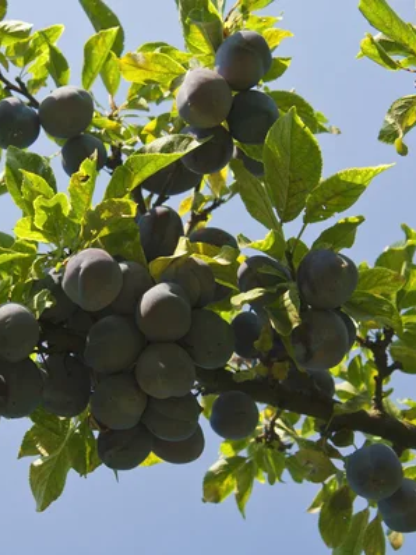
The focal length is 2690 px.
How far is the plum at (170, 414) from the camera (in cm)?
131.9
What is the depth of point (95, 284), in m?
1.29
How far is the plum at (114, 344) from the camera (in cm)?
130.5
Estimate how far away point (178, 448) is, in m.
1.35
